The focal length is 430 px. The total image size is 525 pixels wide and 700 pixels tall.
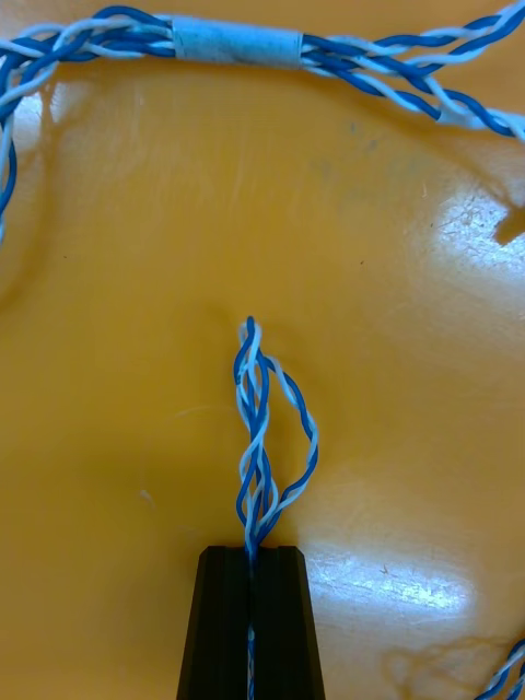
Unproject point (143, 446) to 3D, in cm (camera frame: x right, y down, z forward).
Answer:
(-2.3, 2.0, 9.1)

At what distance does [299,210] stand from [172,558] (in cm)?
8.1

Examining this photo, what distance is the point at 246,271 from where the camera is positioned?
80 mm

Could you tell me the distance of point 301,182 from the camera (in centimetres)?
7.6

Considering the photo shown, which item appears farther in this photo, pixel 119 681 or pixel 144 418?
pixel 119 681

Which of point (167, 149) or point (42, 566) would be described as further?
point (42, 566)

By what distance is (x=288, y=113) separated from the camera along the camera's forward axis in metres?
0.072

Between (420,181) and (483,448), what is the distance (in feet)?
0.191

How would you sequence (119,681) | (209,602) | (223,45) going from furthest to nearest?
(119,681)
(209,602)
(223,45)

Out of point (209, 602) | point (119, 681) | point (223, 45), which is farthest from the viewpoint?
point (119, 681)

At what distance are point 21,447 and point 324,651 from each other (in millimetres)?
91

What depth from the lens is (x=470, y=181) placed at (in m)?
0.077

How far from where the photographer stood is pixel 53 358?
0.084 metres

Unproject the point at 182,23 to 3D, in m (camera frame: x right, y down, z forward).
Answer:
(-0.011, -0.049, 0.064)

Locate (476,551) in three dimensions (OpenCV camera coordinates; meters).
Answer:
(0.053, 0.048, 0.102)

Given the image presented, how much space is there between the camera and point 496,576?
10.5 cm

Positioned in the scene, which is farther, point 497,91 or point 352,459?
point 352,459

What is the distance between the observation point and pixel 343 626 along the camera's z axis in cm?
10.8

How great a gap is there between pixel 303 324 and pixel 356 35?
49 millimetres

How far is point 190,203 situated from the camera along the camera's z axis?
7.6cm

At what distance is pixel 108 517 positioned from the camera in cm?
9.6

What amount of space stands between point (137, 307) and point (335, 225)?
4.0 centimetres
